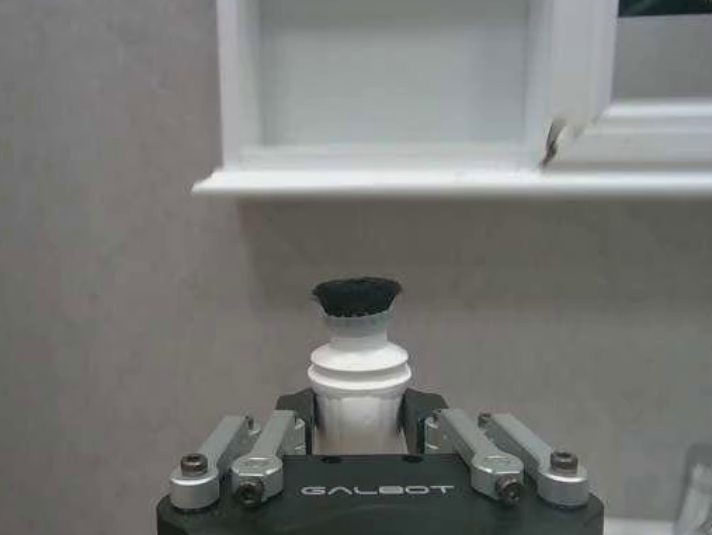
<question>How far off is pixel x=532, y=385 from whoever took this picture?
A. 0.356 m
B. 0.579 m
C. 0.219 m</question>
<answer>B. 0.579 m</answer>
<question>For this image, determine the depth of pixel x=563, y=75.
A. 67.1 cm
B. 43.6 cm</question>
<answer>B. 43.6 cm</answer>
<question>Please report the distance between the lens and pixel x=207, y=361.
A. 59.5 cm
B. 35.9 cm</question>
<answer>A. 59.5 cm</answer>
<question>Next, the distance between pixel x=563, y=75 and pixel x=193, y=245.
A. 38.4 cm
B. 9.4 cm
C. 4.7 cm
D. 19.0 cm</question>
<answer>A. 38.4 cm</answer>
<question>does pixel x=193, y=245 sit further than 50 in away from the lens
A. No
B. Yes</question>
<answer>A. No</answer>
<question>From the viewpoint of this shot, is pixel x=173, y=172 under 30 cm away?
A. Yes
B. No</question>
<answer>B. No</answer>
